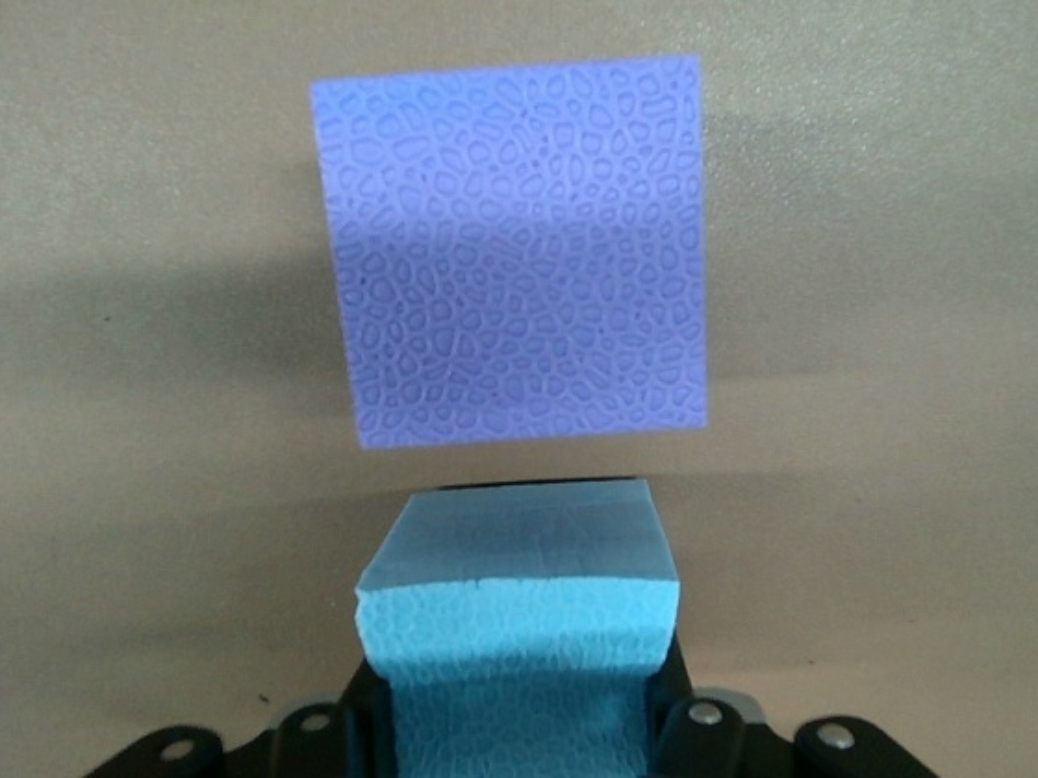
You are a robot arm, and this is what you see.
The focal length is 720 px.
Query: I'm wondering whether the purple block is less wide than 3.2 centimeters.
Result: No
Query: What's the camera's distance to the purple block in cm?
Result: 10.8 centimeters
